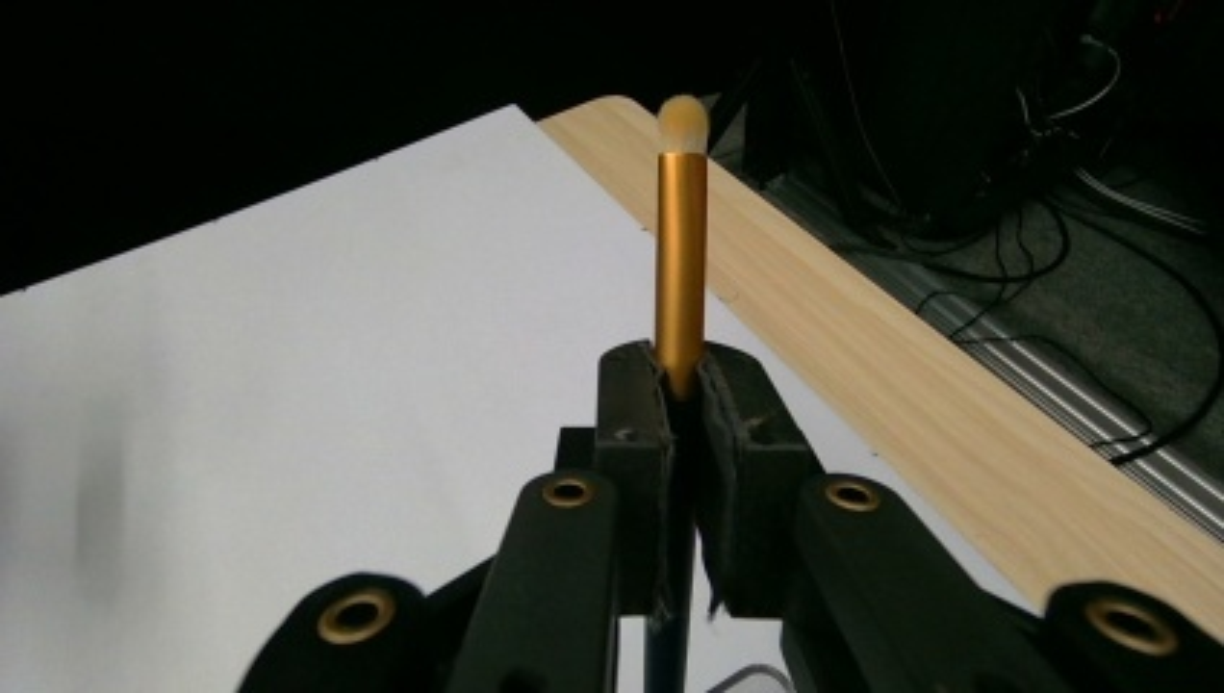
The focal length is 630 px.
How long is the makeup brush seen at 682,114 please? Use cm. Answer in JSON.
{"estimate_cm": 4.5}
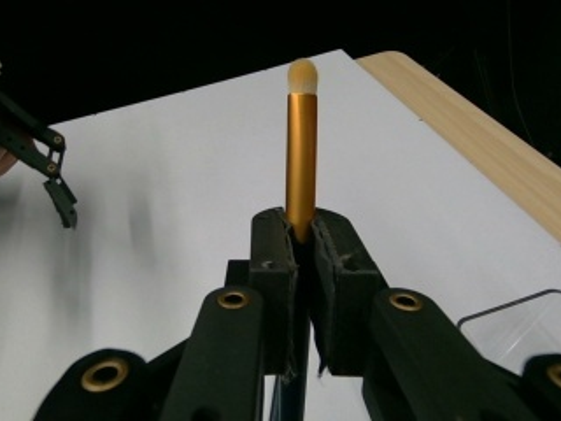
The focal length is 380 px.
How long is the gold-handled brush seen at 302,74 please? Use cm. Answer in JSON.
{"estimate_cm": 4.5}
